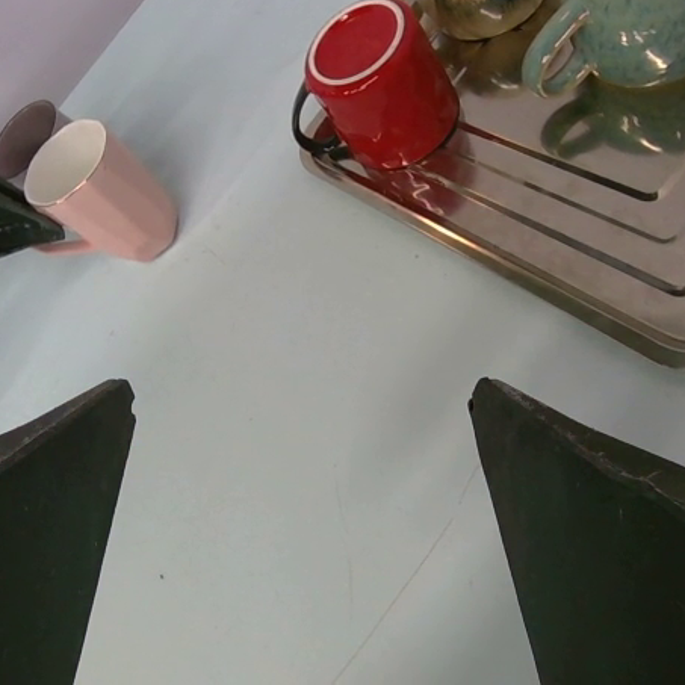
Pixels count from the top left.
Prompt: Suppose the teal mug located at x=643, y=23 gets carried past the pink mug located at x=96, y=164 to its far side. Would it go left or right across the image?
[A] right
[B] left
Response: [B]

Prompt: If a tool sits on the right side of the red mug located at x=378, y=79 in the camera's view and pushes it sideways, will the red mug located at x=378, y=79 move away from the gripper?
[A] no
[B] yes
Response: [A]

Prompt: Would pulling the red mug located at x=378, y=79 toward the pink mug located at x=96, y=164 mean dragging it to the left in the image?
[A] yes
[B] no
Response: [A]

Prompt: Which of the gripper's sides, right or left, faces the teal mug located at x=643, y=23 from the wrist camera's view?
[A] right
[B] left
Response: [A]

